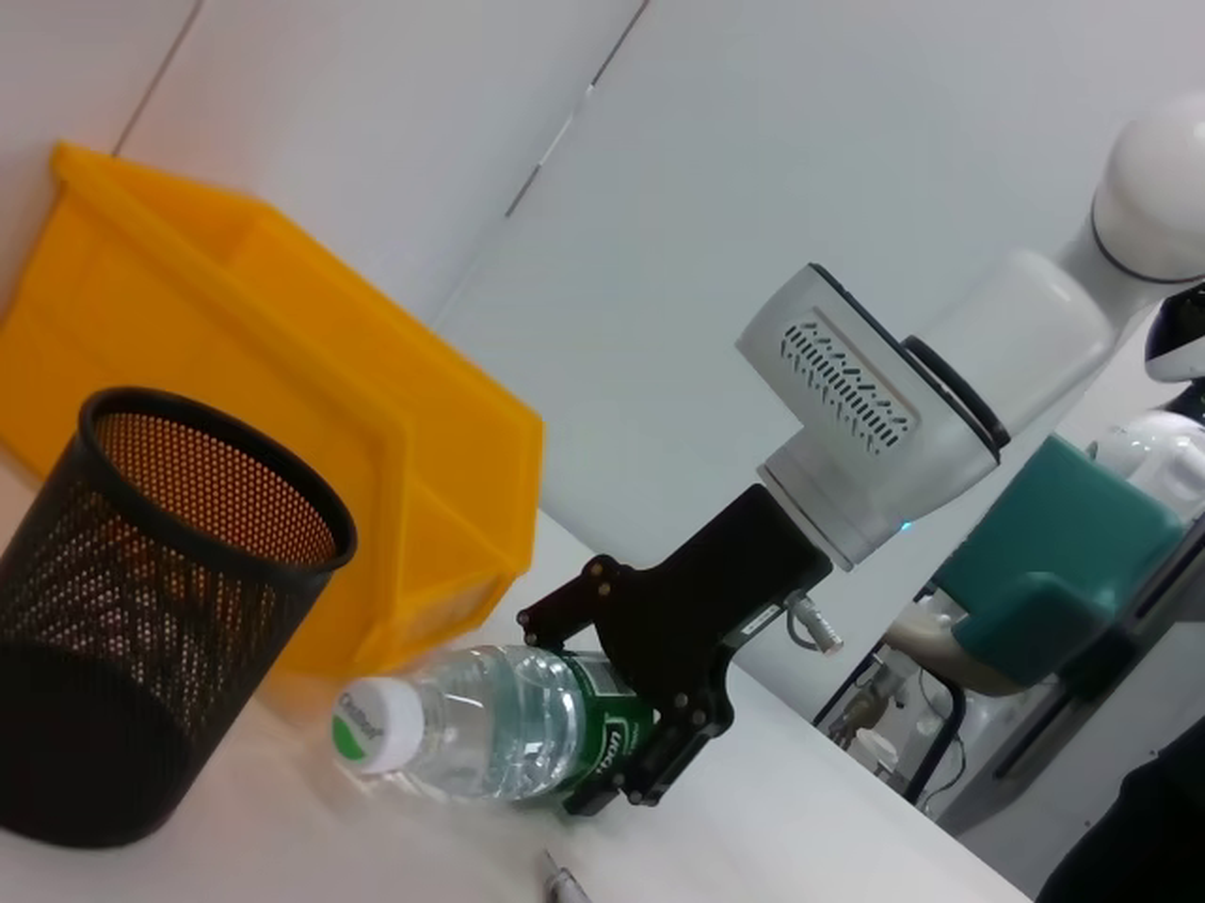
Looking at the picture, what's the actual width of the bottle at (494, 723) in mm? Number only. 57
